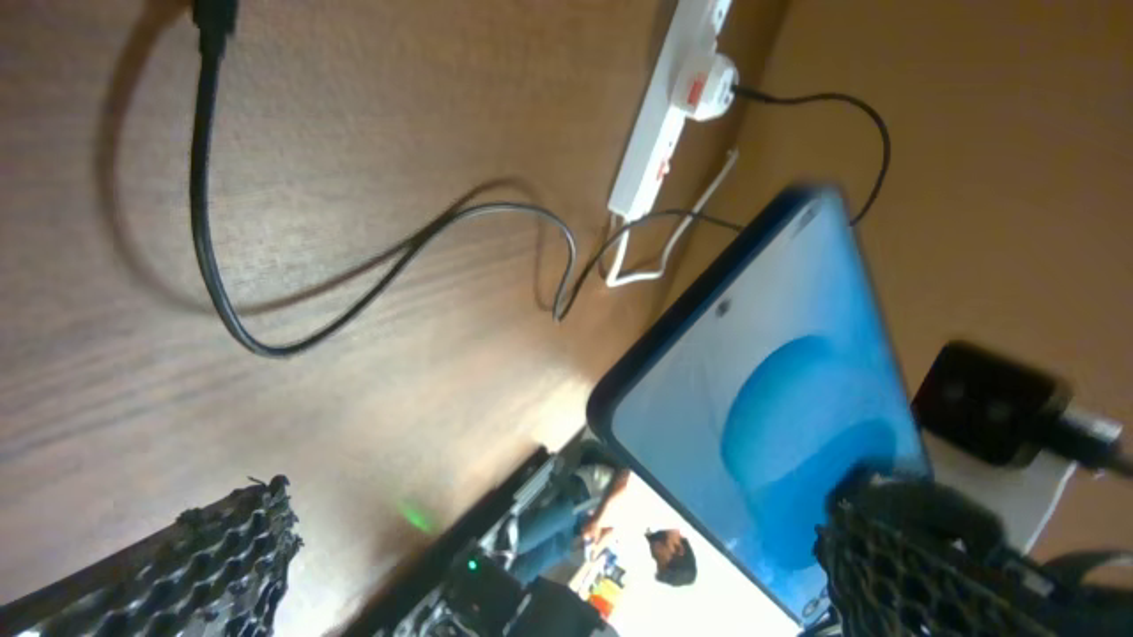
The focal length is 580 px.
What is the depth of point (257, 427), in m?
0.266
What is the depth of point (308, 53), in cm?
20.0
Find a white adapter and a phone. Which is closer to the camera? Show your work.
White adapter: at (694, 73), depth ≈ 44.1 cm
Phone: at (749, 404), depth ≈ 14.3 cm
Compare the depths: 14.3 < 44.1
Answer: phone
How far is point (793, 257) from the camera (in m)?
0.131
